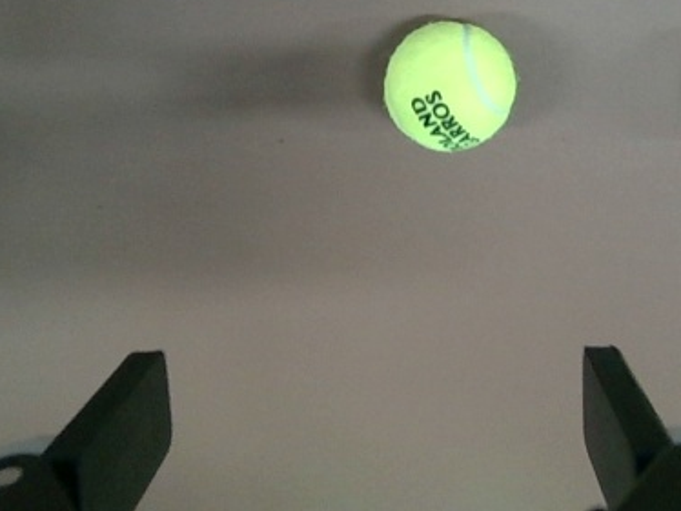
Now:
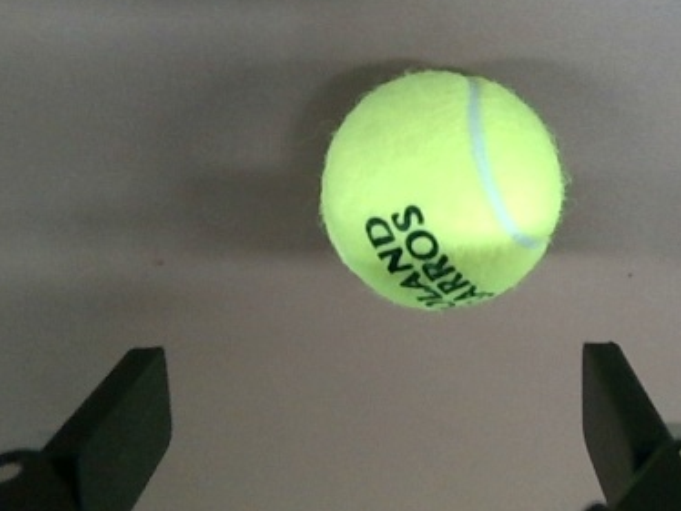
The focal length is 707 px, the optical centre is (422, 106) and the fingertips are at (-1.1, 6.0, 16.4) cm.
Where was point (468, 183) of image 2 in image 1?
[464, 81]
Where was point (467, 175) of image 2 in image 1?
[463, 77]
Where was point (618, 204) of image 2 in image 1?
[547, 94]
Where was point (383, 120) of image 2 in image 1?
[418, 48]
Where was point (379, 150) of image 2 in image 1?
[417, 63]
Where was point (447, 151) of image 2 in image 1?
[452, 64]
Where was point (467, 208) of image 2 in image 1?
[463, 93]
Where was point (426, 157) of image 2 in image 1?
[442, 67]
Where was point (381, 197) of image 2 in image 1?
[419, 87]
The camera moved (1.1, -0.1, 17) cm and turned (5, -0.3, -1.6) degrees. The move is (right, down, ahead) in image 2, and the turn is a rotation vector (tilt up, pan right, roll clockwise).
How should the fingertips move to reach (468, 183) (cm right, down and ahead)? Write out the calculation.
In image 1: (464, 81)
Lens distortion: small
With the camera's turn undone = (464, 81) rotated by (-5, 0.3, 1.6) degrees = (468, 144)
Shift in y = 144 - 183 = -39 px
Pixels from centre = 144 - 106 = 38 px
Depth = (focal length · move down - pixels from centre · move ahead) / shift = (707 · (-0.1) - 38 · 17) / (-39) = (-70.7 - 646) / (-39) = -716.7 / (-39) = 18.4 cm
Right of the camera = (x - centre x) · depth / focal length = (468 - 422) · 18.4 / 707 = 1.2 cm
Down from the camera = (y - centre y) · depth / focal length = (183 - 106) · 18.4 / 707 = 2.0 cm
Offset = (right, down, depth) - fingertips = (1.2, 2.0, 18.4) - (-1.1, 6.0, 16.4) = (2.3, -4.0, 2.0) cm
Between the fingers? no
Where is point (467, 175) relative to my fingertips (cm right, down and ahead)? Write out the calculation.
In image 1: (463, 77)
Lens distortion: small
With the camera's turn undone = (463, 77) rotated by (-5, 0.3, 1.6) degrees = (467, 140)
Shift in y = 140 - 175 = -35 px
Pixels from centre = 140 - 106 = 34 px
Depth = (focal length · move down - pixels from centre · move ahead) / shift = (707 · (-0.1) - 34 · 17) / (-35) = (-70.7 - 578) / (-35) = -648.7 / (-35) = 18.5 cm
Right of the camera = (x - centre x) · depth / focal length = (467 - 422) · 18.5 / 707 = 1.2 cm
Down from the camera = (y - centre y) · depth / focal length = (175 - 106) · 18.5 / 707 = 1.8 cm
Offset = (right, down, depth) - fingertips = (1.2, 1.8, 18.5) - (-1.1, 6.0, 16.4) = (2.3, -4.2, 2.1) cm
Between the fingers? no
